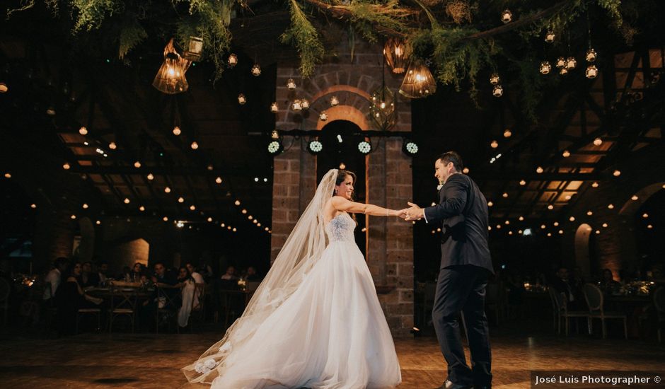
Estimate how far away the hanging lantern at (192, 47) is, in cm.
401.2
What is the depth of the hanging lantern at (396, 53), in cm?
533.0
